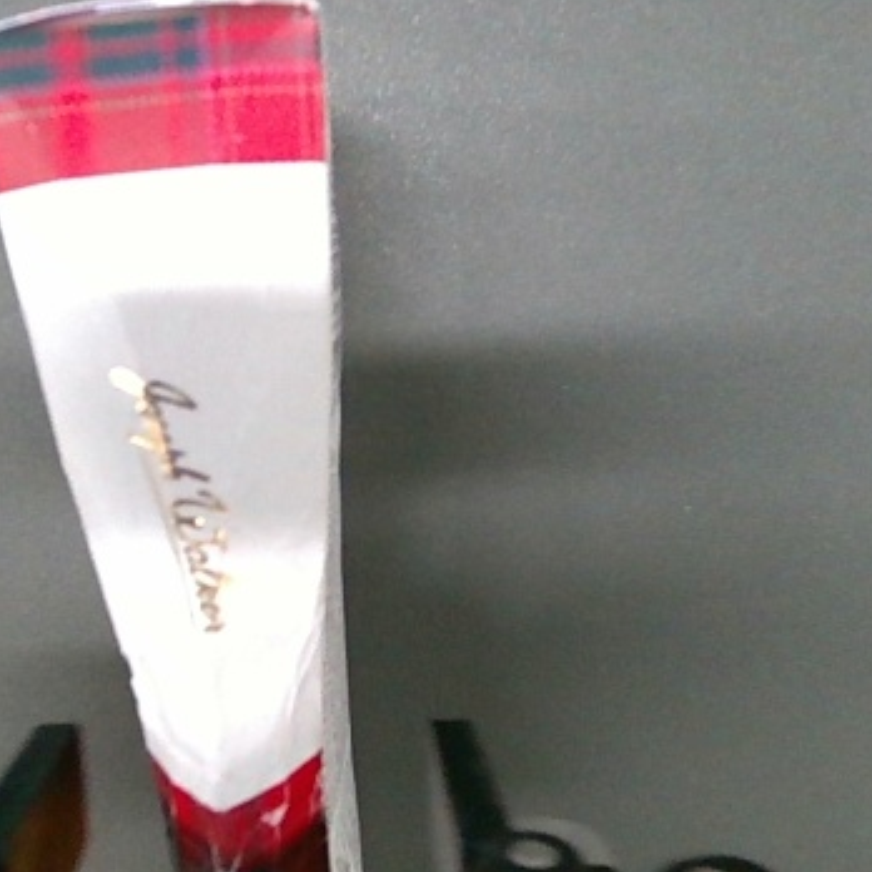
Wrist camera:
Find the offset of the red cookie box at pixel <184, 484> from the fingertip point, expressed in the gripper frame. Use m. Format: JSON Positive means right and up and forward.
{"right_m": -0.003, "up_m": 0.056, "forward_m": -0.043}
